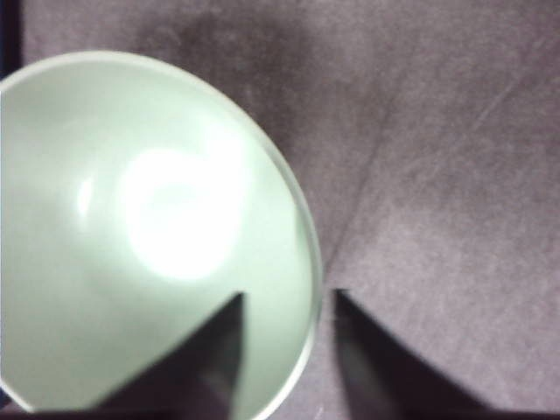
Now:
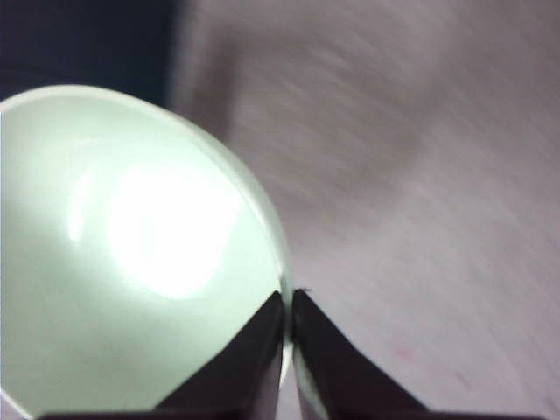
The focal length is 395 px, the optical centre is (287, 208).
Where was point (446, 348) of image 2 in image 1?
hidden
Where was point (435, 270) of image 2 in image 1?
[373, 252]
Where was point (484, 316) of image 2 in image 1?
[448, 306]
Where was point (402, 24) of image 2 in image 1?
out of view
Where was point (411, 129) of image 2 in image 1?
[310, 60]
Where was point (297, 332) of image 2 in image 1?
on the gripper
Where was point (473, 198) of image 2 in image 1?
[409, 145]
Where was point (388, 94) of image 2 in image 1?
[271, 14]
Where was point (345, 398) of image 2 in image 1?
on the gripper
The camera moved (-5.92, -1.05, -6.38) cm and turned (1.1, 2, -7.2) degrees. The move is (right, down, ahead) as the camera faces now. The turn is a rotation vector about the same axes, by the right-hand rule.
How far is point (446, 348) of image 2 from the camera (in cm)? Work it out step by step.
Same point in image 1: hidden, so can't triangulate
Depth by eye ≈ 24.0 cm
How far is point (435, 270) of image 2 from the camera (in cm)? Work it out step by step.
Same point in image 1: (373, 252)
Lens distortion: small
Corrected for the turn = (373, 252) rotated by (-1.1, -2, 7.2) degrees = (352, 269)
Shift in x = 352 − 435 = -83 px
Pixels from centre = 352 − 287 = 65 px
Depth = (focal length × move right − pixels from centre × move ahead) ÷ shift = (395 × (-5.92) − 65 × (-6.38)) ÷ (-83) = (-2338.4 − (-414.7)) ÷ (-83) = -1923.7 ÷ (-83) = 23.2 cm
